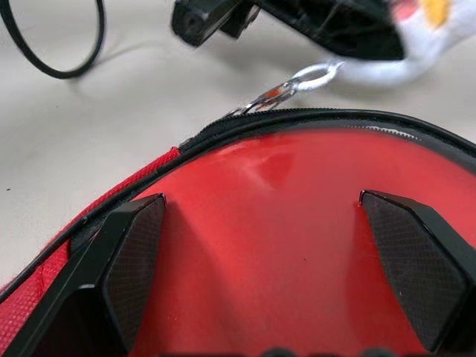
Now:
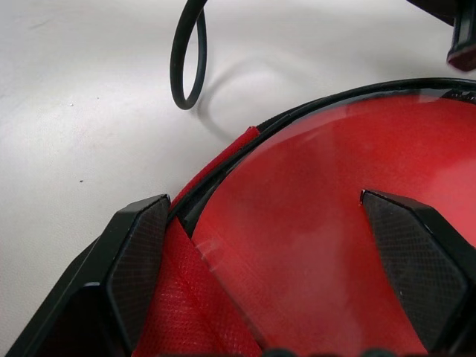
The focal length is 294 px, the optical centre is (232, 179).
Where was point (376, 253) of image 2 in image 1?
on the gripper
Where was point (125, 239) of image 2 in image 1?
on the gripper
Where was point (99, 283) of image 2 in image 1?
on the gripper
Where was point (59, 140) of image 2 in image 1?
out of view
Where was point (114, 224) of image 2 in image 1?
on the gripper
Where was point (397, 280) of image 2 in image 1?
on the gripper
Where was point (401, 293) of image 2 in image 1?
on the gripper
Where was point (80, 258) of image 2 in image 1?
on the gripper
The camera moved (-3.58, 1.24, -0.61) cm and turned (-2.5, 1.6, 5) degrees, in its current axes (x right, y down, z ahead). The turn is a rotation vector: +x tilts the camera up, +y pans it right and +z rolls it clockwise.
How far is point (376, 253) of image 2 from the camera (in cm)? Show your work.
Match in image 1: it moves with the camera, so can't triangulate
Depth by eye: about 9.4 cm
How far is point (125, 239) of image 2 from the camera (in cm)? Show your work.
Match in image 1: it moves with the camera, so can't triangulate
Depth by eye: about 6.8 cm
